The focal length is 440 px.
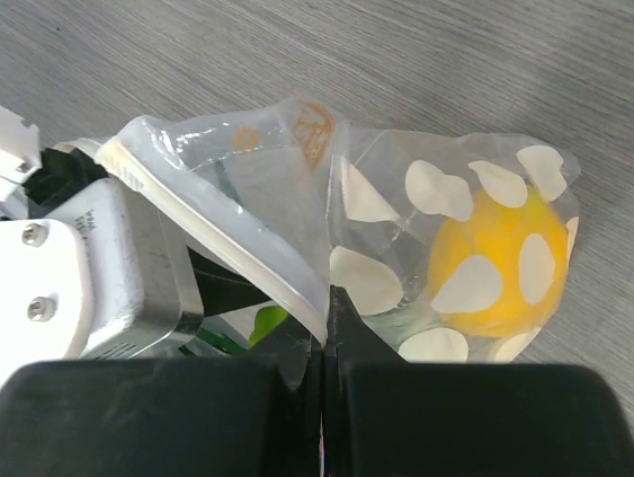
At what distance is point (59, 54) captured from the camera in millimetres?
425

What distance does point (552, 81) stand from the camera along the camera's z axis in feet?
0.770

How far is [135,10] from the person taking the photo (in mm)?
370

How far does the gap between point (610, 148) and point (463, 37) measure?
10.2 cm

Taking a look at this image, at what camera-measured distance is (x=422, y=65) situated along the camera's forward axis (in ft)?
0.874

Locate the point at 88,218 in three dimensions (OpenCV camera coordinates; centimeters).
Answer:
(-5.3, -0.5, 10.4)

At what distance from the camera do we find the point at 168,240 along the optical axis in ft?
0.385

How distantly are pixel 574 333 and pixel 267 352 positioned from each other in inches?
8.98

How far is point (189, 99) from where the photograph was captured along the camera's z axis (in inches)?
14.05

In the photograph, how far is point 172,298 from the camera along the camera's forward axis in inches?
4.24

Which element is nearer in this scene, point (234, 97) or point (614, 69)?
point (614, 69)

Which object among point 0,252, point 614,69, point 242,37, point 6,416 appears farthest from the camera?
point 242,37

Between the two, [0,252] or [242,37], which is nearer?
[0,252]

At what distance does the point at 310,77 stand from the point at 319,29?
0.101ft

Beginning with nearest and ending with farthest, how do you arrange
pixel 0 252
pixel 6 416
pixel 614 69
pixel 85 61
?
pixel 6 416
pixel 0 252
pixel 614 69
pixel 85 61

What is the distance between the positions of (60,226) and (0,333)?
0.089ft

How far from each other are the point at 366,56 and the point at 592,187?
15.6cm

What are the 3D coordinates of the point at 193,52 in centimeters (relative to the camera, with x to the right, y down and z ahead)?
(-9.7, -14.5, 34.8)

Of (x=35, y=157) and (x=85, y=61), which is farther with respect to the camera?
(x=85, y=61)

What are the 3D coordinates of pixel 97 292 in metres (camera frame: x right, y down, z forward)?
(-0.048, 0.012, 0.099)

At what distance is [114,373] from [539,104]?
10.30 inches

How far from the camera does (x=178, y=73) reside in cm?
35.8

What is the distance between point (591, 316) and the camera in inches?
9.53
